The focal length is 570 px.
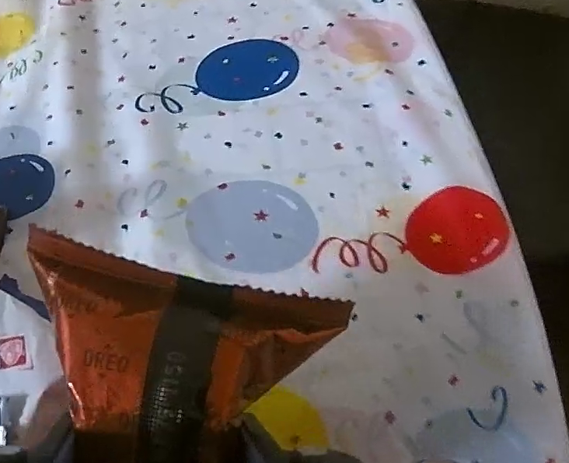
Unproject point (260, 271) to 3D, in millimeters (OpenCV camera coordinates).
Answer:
(-9, 15, 213)

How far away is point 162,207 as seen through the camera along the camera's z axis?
0.227 meters

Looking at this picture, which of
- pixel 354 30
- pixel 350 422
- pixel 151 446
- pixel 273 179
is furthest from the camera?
pixel 354 30

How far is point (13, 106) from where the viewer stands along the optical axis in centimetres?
26.0

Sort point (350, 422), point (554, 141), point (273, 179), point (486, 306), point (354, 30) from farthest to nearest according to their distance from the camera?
point (554, 141) > point (354, 30) > point (273, 179) > point (486, 306) > point (350, 422)

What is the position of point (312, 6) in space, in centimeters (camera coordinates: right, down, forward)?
(1.9, -12.0, 29.6)

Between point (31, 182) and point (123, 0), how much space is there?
13.2 cm

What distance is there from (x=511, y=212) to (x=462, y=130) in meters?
0.389

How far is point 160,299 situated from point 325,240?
0.367 ft

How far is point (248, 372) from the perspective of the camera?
11.8cm

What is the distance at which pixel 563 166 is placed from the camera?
2.087 feet

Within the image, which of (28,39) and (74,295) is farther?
(28,39)

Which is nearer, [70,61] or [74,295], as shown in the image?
[74,295]

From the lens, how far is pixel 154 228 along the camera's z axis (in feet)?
0.726

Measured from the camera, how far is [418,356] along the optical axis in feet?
0.643

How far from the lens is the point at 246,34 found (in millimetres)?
284

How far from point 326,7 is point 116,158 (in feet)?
0.466

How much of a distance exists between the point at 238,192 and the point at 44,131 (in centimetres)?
9.8

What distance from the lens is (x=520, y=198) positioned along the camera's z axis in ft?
2.000

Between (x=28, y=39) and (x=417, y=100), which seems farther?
(x=28, y=39)

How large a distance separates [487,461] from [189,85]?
20.3 cm

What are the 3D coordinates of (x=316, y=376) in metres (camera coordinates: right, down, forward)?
(0.012, 0.048, 0.192)

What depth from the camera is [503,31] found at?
0.758m
